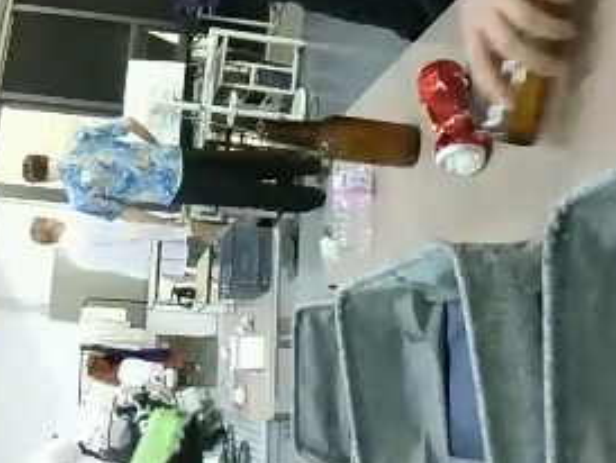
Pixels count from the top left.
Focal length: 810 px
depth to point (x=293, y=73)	5.62 m.
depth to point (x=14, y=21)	5.53 m.
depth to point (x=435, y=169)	0.90 m.
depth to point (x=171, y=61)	5.59 m.
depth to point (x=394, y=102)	1.06 m.
